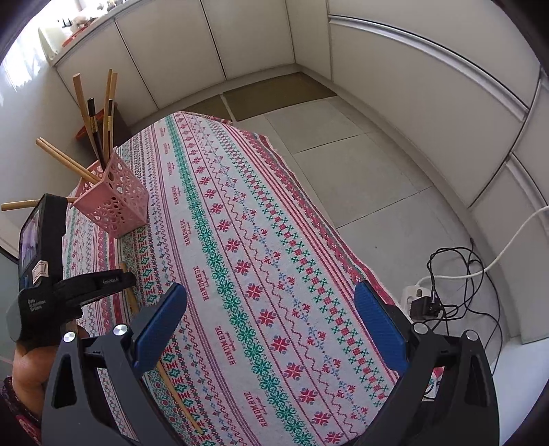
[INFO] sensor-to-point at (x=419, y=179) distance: 532 mm
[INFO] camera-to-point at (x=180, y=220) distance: 259 mm
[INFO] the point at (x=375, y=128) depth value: 668 mm
